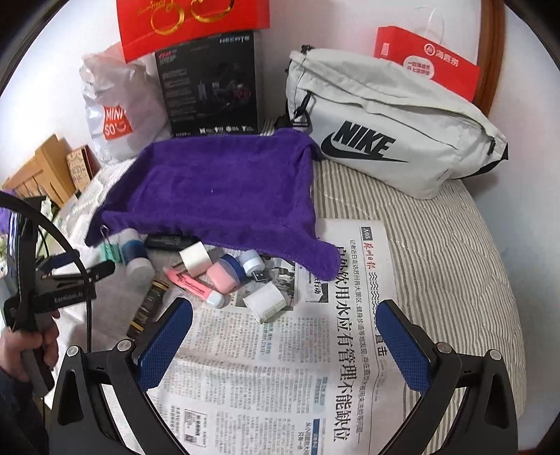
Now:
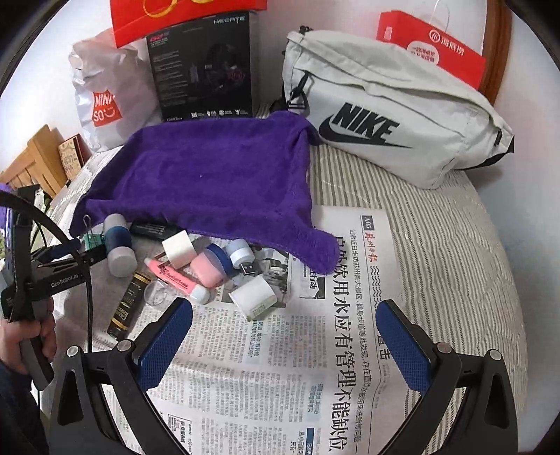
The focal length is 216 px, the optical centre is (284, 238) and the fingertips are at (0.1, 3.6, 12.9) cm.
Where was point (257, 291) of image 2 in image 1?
[268, 296]
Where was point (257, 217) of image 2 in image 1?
[266, 230]
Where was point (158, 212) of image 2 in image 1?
[173, 225]
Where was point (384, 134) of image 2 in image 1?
[382, 150]
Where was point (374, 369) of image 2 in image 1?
[373, 364]
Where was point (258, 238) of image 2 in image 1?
[266, 248]
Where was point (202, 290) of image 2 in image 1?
[217, 296]
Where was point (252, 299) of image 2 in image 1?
[263, 303]
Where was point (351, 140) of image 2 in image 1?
[351, 156]
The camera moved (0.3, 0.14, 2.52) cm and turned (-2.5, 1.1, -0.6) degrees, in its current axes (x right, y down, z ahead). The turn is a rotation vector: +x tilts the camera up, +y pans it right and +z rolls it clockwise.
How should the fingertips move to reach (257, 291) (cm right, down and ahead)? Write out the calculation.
Same point in image 1: (268, 296)
Lens distortion: small
With the camera's turn undone = (268, 296) rotated by (2.5, -1.1, 0.6) degrees = (263, 286)
Disparity in x = 263 - 257 = 6 px, too small to triangulate
Depth by eye ≈ 16.7 cm
Right of the camera ≈ -2.1 cm
Down from the camera ≈ 4.3 cm
Offset = (right, down, depth) - fingertips = (-2.1, 4.3, 16.7) - (0.1, 3.6, 12.9) = (-2.2, 0.7, 3.8) cm
If I closed now, would that point be between the fingertips? no
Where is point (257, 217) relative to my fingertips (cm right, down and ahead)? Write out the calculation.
Same point in image 1: (266, 230)
Lens distortion: small
With the camera's turn undone = (266, 230) rotated by (2.5, -1.1, 0.6) degrees = (262, 220)
Disparity in x = 262 - 257 = 5 px, too small to triangulate
Depth by eye ≈ 19.8 cm
Right of the camera = (x - centre x) * depth / focal length = (257 - 284) * 19.8 / 216 = -2.5 cm
Down from the camera = (y - centre y) * depth / focal length = (217 - 238) * 19.8 / 216 = -1.9 cm
Offset = (right, down, depth) - fingertips = (-2.5, -1.9, 19.8) - (0.1, 3.6, 12.9) = (-2.6, -5.5, 6.9) cm
If I closed now, would that point be between the fingertips? no
